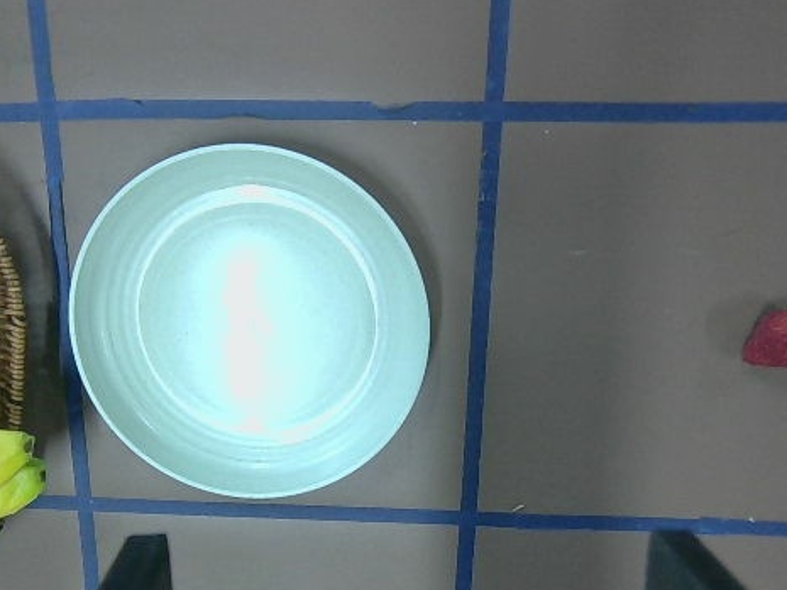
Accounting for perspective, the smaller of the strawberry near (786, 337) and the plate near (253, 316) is the strawberry.
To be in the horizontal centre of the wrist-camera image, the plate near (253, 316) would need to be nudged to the right.
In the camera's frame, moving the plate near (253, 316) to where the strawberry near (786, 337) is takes 283 mm right, 12 mm down and 34 mm back.
